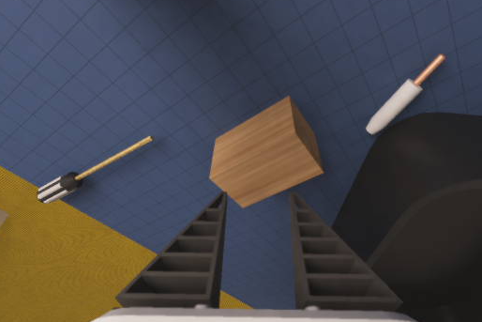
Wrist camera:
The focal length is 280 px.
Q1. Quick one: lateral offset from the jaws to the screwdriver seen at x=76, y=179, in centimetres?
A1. My estimate is 13.3 cm to the left.

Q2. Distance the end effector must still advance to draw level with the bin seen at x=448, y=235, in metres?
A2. 0.056 m from the fingertips.

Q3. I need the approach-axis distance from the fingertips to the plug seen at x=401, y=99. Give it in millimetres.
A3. Approximately 48 mm.

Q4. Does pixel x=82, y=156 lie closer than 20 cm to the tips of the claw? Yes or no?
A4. yes

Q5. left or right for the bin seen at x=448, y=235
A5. Confirmed: right.

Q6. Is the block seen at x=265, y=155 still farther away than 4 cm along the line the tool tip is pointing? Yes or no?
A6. no

